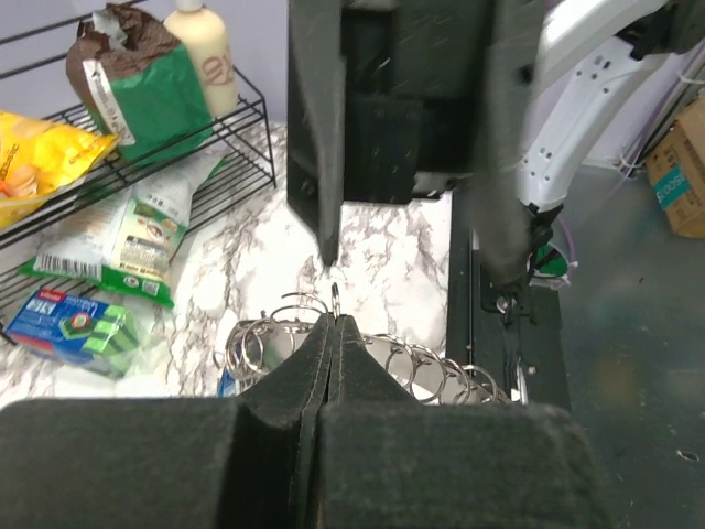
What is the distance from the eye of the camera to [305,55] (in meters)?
0.162

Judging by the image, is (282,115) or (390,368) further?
(282,115)

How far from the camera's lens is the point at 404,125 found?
0.639 ft

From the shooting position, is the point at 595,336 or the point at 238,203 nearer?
the point at 595,336

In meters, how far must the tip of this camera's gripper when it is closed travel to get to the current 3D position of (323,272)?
0.490

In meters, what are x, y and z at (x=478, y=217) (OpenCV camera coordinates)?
(0.048, -0.020, 0.168)

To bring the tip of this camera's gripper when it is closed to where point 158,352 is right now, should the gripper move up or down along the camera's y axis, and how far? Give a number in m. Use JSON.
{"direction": "down", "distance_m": 0.087}

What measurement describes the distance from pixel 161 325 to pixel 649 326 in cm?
68.4

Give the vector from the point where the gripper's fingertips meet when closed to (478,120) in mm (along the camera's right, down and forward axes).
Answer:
(56, -79, 25)

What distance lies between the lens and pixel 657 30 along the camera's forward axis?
375mm

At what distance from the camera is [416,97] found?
190 mm

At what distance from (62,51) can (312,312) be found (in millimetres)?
657

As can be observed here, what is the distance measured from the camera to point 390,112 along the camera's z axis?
193 mm

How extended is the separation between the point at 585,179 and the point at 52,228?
859mm

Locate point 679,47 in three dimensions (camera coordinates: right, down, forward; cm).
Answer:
(28.7, -19.6, 37.9)

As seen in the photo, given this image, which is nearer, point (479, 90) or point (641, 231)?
point (479, 90)

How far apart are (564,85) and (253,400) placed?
82.7cm

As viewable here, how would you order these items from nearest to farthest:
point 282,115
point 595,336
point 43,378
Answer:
point 43,378
point 595,336
point 282,115

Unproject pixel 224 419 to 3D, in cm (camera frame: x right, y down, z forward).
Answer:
(-1.1, 1.2, 3.5)

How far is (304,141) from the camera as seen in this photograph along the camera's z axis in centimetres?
19.0

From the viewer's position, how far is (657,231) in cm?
72.4

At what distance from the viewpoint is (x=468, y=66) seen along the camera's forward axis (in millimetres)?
185

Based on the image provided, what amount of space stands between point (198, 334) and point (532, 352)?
44.7cm

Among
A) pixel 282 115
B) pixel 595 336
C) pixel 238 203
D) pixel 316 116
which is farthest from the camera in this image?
pixel 282 115

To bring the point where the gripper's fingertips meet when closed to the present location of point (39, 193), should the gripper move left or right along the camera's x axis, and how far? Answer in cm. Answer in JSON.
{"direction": "left", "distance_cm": 33.0}

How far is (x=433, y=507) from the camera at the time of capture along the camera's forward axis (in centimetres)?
2.9

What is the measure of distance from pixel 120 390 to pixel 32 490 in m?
0.568
